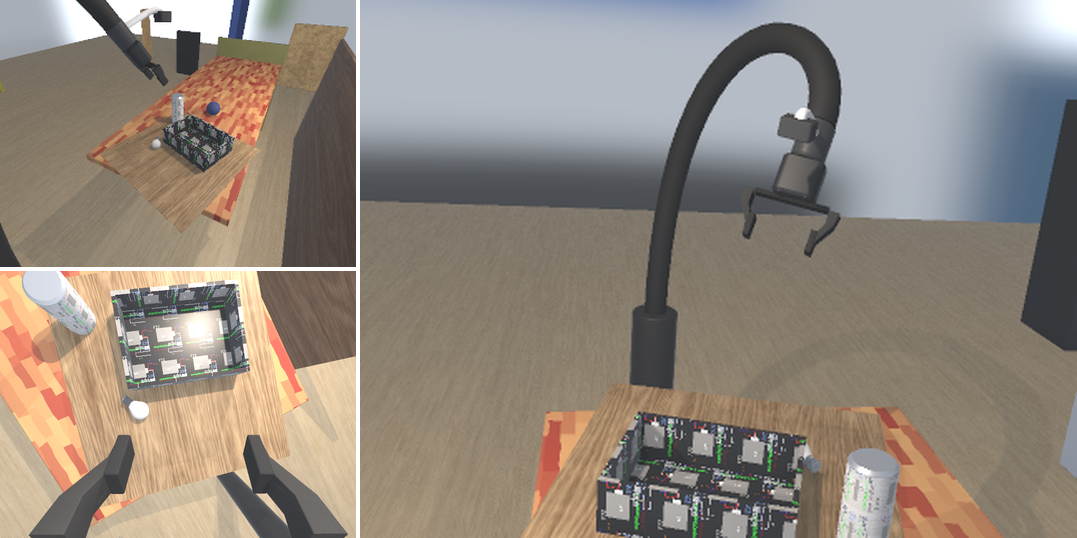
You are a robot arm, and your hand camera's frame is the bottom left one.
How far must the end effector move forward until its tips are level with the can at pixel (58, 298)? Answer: 21 centimetres
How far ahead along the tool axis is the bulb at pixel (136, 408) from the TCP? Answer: 22 centimetres
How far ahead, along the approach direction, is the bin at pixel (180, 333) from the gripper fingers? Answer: 33 centimetres
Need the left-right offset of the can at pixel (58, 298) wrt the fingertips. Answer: 17 centimetres left
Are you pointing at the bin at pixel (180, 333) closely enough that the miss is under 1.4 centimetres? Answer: no
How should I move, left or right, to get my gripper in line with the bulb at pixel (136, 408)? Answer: left
